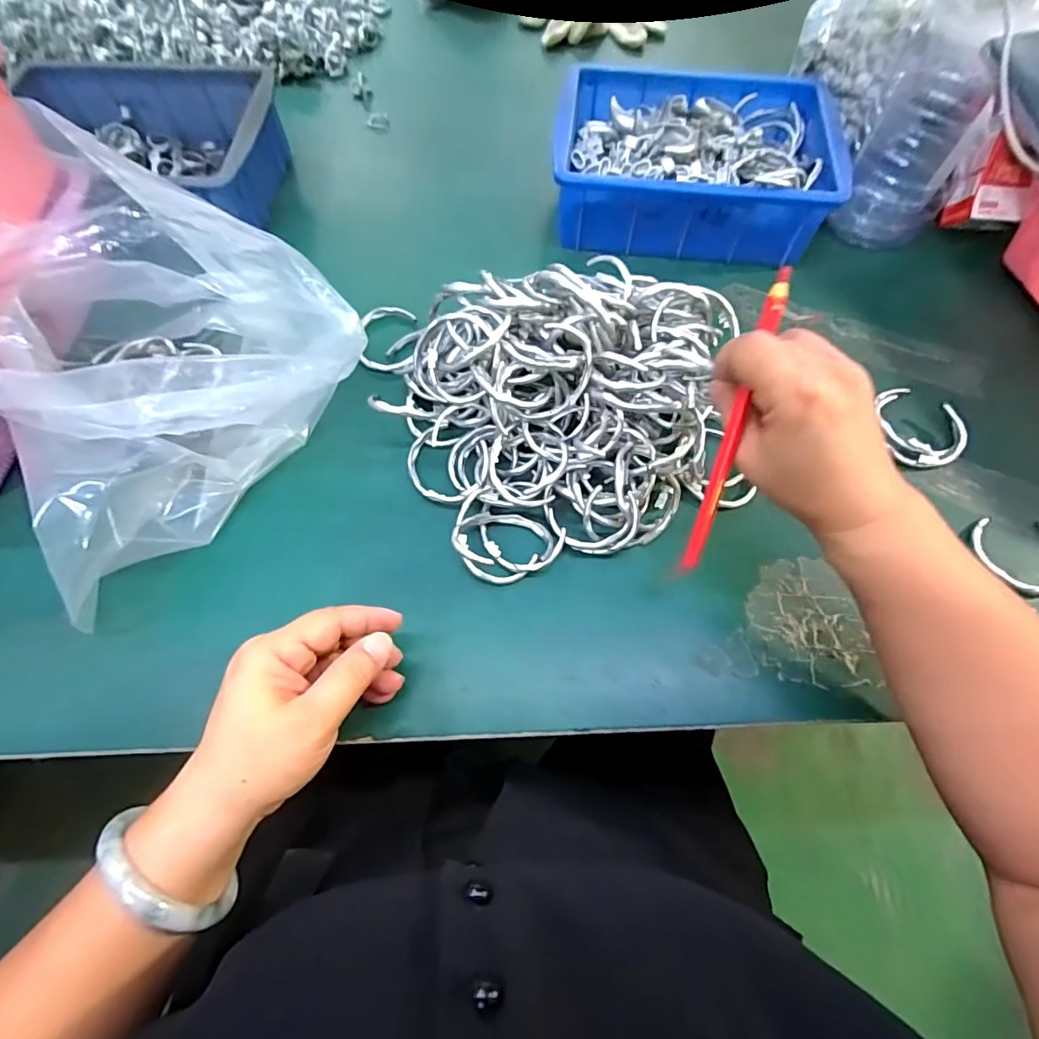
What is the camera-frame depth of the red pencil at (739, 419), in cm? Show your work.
Edge pixels: (788, 265), (686, 571)
Real size parallel to the image plane ≈ 17.8 cm
Size in pixels = √((788 − 686)² + (571 − 265)²) = 323 px
Focal length ≈ 510 px
Distance from the camera = focal length × real size ÷ size in pixels = 510 × 17.8 ÷ 323 = 28.1 cm
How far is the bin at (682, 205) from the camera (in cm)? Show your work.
Edge pixels: (552, 158), (851, 175)
Real size parallel to the image plane ≈ 27.7 cm
Size in pixels = √((851 − 552)² + (175 − 158)²) = 299 px
Distance from the camera = focal length × real size ÷ size in pixels = 510 × 27.7 ÷ 299 = 47.2 cm
